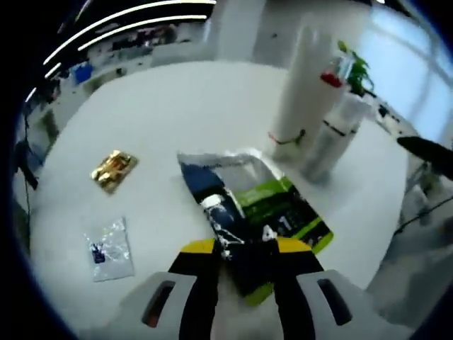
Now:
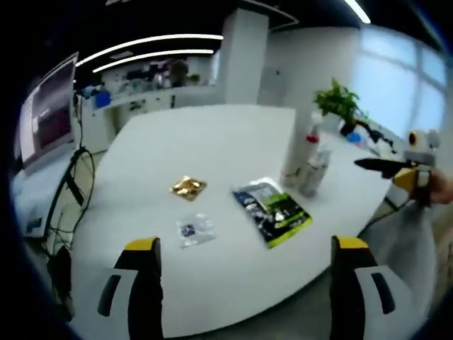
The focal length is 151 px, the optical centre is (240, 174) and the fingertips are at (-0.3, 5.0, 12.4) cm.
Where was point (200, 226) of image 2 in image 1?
[109, 247]
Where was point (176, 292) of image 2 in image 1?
out of view
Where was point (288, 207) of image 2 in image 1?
[289, 210]
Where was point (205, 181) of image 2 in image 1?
[137, 156]
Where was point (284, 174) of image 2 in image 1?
[274, 139]
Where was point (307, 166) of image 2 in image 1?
[324, 128]
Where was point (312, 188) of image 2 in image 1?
[326, 169]
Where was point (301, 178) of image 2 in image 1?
[308, 150]
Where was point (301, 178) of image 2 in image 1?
[308, 149]
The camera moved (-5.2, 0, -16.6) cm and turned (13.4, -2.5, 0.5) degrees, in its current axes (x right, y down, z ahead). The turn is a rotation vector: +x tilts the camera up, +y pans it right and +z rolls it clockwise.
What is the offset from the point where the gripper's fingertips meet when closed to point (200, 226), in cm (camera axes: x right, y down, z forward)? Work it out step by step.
Same point in image 1: (109, 247)
Lens distortion: too large to triangulate
Estimated depth ~ 24.8 cm
Right of the camera ~ -7.2 cm
Down from the camera ~ 9.2 cm
From the fingertips = (right, down, depth) - fingertips = (-7.2, 9.2, 24.8) - (-0.3, 5.0, 12.4) = (-6.9, 4.2, 12.4) cm
Between the fingers? no
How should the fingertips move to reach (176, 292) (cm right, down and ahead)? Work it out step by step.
Same point in image 1: out of view, so can't triangulate
Estimated depth ~ 14.8 cm
Right of the camera ~ -9.1 cm
Down from the camera ~ 16.7 cm
From the fingertips = (right, down, depth) - fingertips = (-9.1, 16.7, 14.8) - (-0.3, 5.0, 12.4) = (-8.8, 11.7, 2.4) cm
Between the fingers? no
